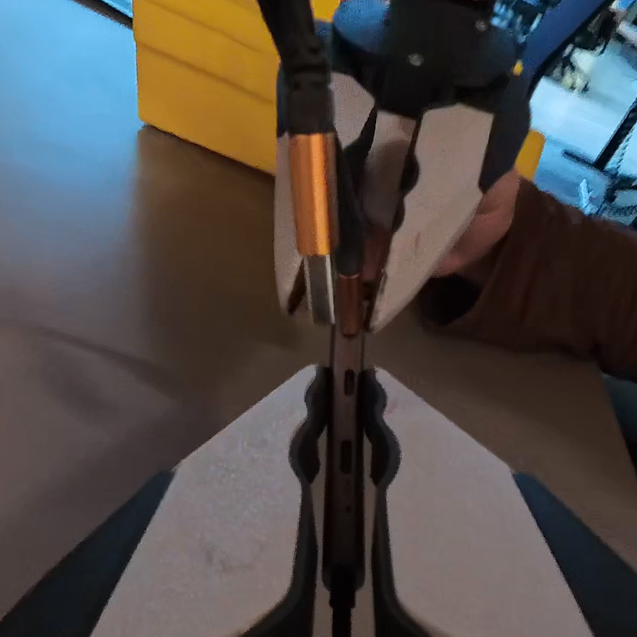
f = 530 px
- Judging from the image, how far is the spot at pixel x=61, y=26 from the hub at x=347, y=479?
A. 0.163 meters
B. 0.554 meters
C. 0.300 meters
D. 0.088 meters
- B.
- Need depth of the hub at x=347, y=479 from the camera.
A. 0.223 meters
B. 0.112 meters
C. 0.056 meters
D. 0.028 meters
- B.
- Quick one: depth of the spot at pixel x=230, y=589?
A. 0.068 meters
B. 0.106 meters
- A.
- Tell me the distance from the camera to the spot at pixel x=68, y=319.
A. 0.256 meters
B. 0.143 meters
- A.
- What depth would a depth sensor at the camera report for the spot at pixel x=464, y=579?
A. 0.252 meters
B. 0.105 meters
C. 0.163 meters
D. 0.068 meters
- D.
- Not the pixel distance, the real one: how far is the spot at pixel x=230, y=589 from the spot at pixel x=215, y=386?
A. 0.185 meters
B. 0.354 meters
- A.
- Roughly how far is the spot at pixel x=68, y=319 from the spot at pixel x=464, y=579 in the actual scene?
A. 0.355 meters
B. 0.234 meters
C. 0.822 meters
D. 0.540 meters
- B.
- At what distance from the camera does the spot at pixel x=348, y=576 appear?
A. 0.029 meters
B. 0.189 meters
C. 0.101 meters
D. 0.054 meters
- C.
